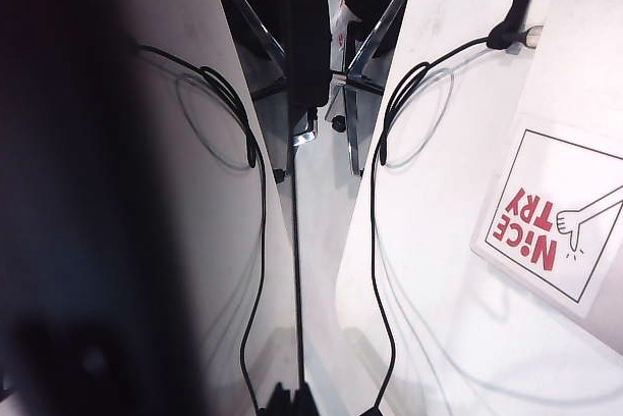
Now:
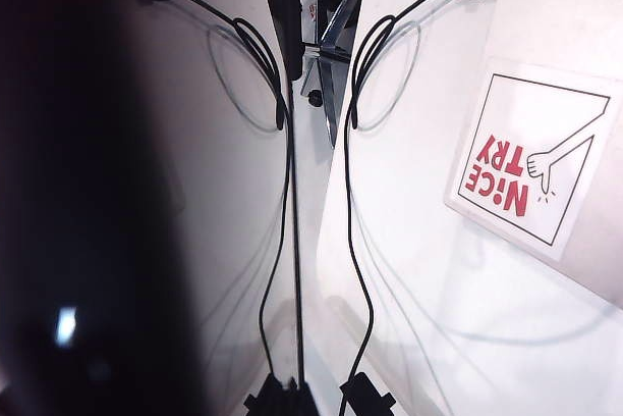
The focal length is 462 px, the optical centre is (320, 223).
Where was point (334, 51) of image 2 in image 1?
[360, 80]
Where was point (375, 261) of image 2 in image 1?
[396, 298]
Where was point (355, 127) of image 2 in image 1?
[383, 164]
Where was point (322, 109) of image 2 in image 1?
[344, 135]
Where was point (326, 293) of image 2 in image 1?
[343, 324]
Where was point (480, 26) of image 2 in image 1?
[514, 80]
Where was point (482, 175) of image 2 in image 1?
[510, 226]
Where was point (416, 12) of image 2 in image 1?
[450, 61]
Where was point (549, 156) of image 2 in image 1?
[579, 215]
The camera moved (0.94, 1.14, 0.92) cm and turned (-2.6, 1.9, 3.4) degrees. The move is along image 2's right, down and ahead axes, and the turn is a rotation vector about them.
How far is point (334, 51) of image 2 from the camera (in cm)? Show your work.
In image 1: (360, 80)
Lens distortion: small
Without the rotation = (360, 80) rotated by (2.6, -1.9, -3.4) degrees = (336, 55)
Disparity in y = 55 − 51 = 4 px, too small to triangulate
Estimated depth ≈ 191.0 cm
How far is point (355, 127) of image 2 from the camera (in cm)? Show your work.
In image 1: (383, 164)
Lens distortion: small
Without the rotation = (383, 164) rotated by (2.6, -1.9, -3.4) degrees = (364, 140)
Disparity in y = 140 − 127 = 13 px
Pixels from centre = 140 − 223 = -83 px
Depth = (focal length × move down − pixels from centre × move ahead) / disparity = (462 × 1.14 − (-83) × 0.92) / 13 = (526.68 − (-76.36)) / 13 = 603.04 / 13 = 46.4 cm
